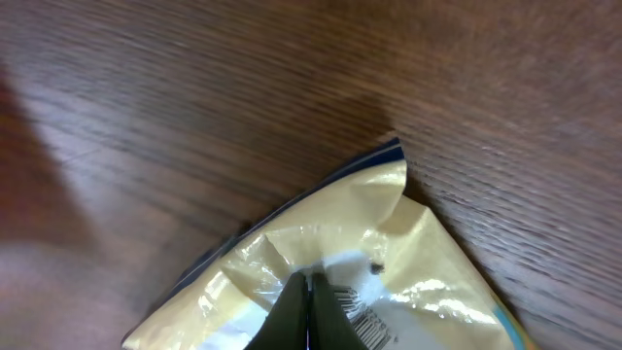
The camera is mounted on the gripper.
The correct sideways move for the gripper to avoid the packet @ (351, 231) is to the left.
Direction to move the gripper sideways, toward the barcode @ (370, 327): right.
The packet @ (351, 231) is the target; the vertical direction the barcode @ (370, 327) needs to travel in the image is up.
